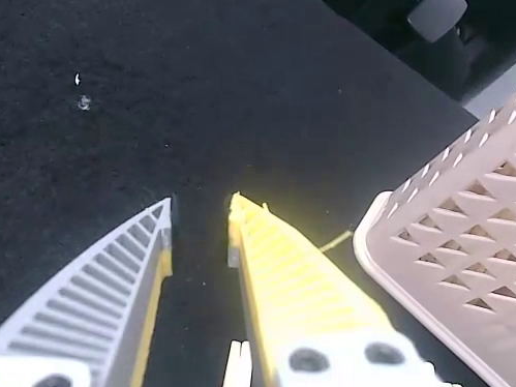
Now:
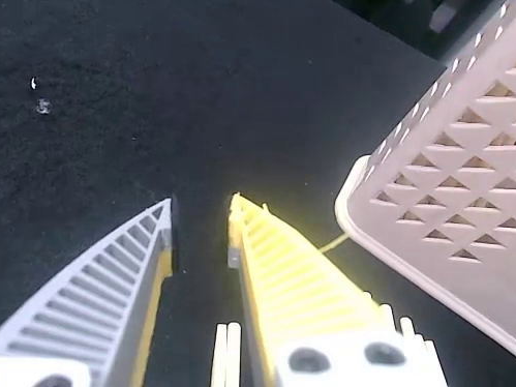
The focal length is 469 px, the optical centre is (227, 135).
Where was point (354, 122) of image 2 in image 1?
[378, 156]
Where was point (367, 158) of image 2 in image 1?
[389, 195]
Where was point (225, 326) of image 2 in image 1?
[239, 343]
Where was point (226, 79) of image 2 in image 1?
[259, 98]
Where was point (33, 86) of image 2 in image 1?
[77, 81]
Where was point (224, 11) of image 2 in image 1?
[263, 31]
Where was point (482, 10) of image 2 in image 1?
[503, 60]
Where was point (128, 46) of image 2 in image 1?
[169, 53]
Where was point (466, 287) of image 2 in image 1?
[476, 336]
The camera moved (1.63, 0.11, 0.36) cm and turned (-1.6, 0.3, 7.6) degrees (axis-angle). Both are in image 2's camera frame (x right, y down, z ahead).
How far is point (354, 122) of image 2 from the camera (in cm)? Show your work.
In image 1: (378, 156)
Lens distortion: small
Without the rotation = (378, 156) rotated by (1.6, -0.3, -7.6) degrees = (376, 123)
Disparity in x = 376 - 354 = 22 px
Pixels from centre = 376 - 227 = 149 px
Depth = (focal length * move right - pixels from centre * move ahead) / disparity = (469 * 1.63 - 149 * 0.36) / 22 = (764.47 - 53.64) / 22 = 710.83 / 22 = 32.3 cm
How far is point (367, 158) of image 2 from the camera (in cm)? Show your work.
In image 1: (389, 195)
Lens distortion: small
Without the rotation = (389, 195) rotated by (1.6, -0.3, -7.6) degrees = (391, 160)
Disparity in x = 391 - 367 = 24 px
Pixels from centre = 391 - 227 = 164 px
Depth = (focal length * move right - pixels from centre * move ahead) / disparity = (469 * 1.63 - 164 * 0.36) / 24 = (764.47 - 59.04) / 24 = 705.43 / 24 = 29.4 cm
